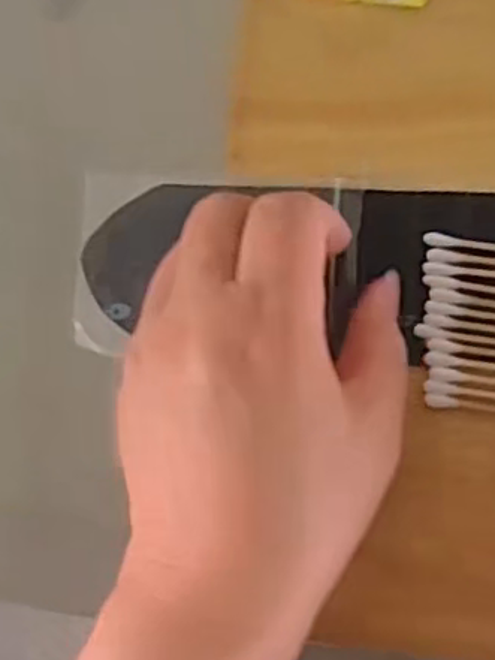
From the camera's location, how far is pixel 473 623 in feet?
0.960

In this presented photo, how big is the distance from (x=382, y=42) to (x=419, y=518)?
167mm

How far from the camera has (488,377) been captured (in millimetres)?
291

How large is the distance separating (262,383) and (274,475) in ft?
0.082

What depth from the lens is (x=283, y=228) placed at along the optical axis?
0.829ft

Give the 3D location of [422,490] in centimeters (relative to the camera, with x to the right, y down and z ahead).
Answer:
(5.9, 5.4, 29.4)

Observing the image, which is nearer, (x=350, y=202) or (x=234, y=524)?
(x=234, y=524)

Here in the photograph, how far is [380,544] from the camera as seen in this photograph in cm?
29.2

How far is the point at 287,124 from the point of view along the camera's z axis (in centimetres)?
31.1

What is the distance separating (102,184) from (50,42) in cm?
11.3

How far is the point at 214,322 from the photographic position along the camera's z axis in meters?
0.243

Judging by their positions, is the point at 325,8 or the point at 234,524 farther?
the point at 325,8

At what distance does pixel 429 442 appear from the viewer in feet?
0.965

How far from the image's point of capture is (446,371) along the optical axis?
0.294 metres

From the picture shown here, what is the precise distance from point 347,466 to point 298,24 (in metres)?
0.163

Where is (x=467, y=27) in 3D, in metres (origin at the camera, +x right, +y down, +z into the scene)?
(0.078, -0.106, 0.312)

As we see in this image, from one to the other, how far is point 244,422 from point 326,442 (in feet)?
0.080

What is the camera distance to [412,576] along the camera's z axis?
0.293m

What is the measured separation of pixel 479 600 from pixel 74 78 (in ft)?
0.934

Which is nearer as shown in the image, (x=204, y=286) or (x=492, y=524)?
(x=204, y=286)

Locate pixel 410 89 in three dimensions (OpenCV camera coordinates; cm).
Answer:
(5.7, -8.5, 31.1)
